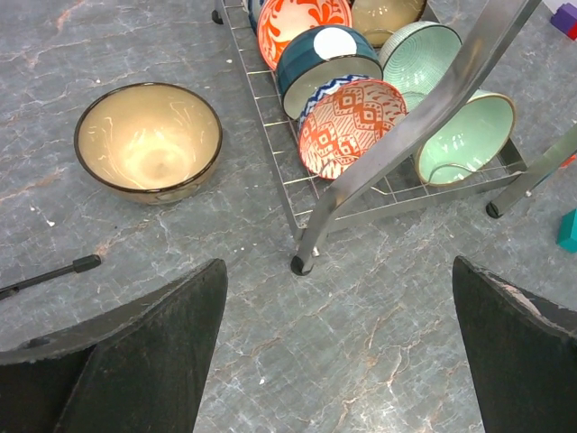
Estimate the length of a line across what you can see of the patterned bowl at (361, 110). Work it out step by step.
True size ≈ 11.3 cm
Edge pixels: (303, 162), (389, 84)
Size in pixels = sqrt((389 - 303)^2 + (162 - 84)^2) = 116 px
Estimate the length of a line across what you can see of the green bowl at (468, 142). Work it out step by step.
True size ≈ 12.0 cm
Edge pixels: (427, 183), (509, 99)
Size in pixels = sqrt((509 - 427)^2 + (183 - 99)^2) = 117 px
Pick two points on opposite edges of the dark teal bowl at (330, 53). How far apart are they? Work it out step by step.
True size ≈ 9.8 cm
Edge pixels: (278, 85), (369, 43)
Size in pixels = sqrt((369 - 278)^2 + (85 - 43)^2) = 100 px
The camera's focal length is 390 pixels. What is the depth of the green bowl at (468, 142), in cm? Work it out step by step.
Distance = focal length * true size / size in pixels = 390 * 12.0 / 117 = 40.0 cm
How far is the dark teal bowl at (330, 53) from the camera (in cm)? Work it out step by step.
Distance = focal length * true size / size in pixels = 390 * 9.8 / 100 = 38.2 cm
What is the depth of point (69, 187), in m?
0.397
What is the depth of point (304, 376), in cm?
36.8
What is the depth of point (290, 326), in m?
0.386
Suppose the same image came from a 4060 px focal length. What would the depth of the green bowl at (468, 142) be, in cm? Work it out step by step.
Distance = focal length * true size / size in pixels = 4060 * 12.0 / 117 = 416.4 cm
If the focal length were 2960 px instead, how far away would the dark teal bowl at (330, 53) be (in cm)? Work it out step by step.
Distance = focal length * true size / size in pixels = 2960 * 9.8 / 100 = 290.1 cm
